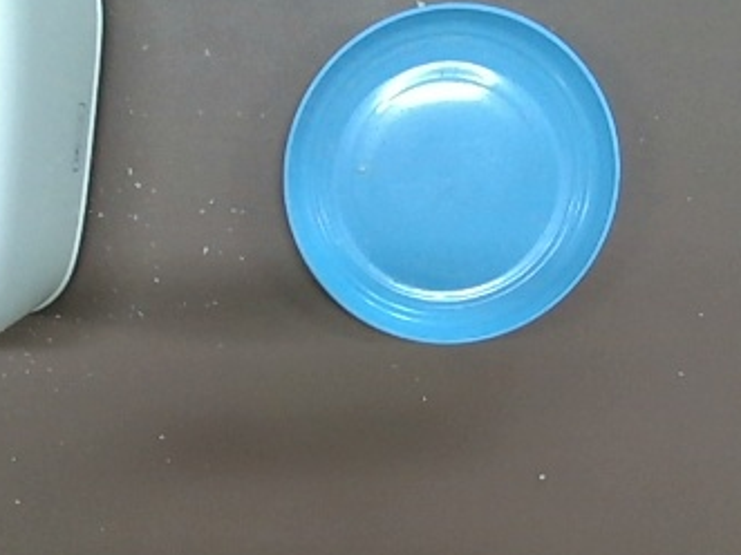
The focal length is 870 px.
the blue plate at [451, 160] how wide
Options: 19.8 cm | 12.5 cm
19.8 cm
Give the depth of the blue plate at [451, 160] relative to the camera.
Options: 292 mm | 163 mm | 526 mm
526 mm
